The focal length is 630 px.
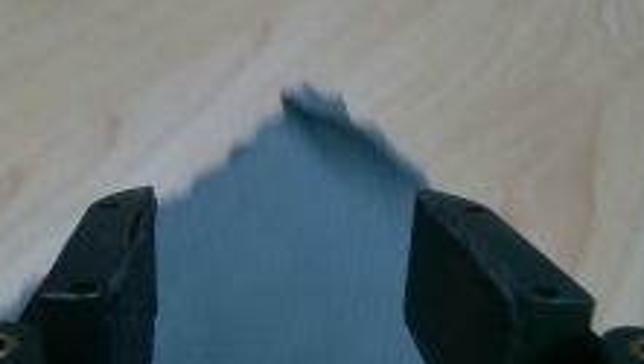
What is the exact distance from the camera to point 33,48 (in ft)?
0.639

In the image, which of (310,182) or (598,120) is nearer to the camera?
(310,182)

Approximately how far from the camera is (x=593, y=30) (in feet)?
0.810

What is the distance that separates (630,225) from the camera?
19.7 centimetres

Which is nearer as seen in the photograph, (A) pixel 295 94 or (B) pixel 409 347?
(B) pixel 409 347

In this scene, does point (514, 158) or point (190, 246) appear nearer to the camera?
point (190, 246)

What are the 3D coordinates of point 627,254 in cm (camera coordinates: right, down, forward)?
(8.4, 2.1, 19.1)

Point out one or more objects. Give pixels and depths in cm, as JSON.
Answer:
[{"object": "cloth", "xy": [304, 190], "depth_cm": 18.3}]

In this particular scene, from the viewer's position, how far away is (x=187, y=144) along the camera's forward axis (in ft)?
0.606

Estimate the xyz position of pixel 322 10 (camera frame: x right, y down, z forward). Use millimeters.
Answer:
(-1, -61, 228)

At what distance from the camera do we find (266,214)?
0.176 metres

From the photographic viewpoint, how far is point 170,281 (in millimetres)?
158

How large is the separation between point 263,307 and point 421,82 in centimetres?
9.7

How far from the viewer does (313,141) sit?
19.3 centimetres

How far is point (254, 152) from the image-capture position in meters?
0.187

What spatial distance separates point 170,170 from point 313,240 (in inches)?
1.78

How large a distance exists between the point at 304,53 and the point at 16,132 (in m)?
0.096

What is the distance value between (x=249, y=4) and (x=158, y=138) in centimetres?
6.8
